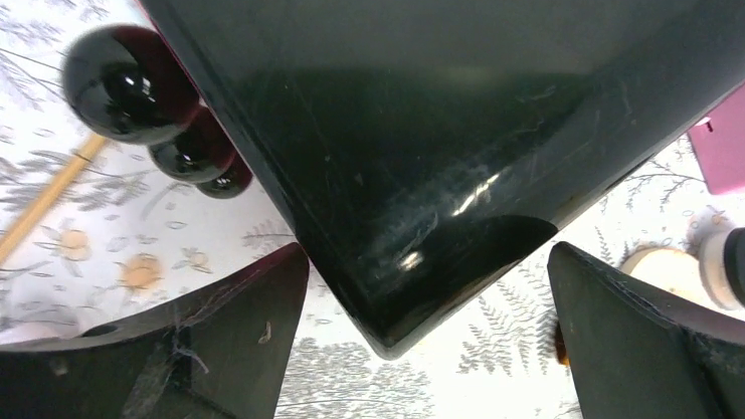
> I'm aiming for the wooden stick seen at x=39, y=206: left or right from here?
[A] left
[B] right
[A]
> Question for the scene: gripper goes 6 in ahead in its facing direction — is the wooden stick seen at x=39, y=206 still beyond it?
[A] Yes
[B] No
[B]
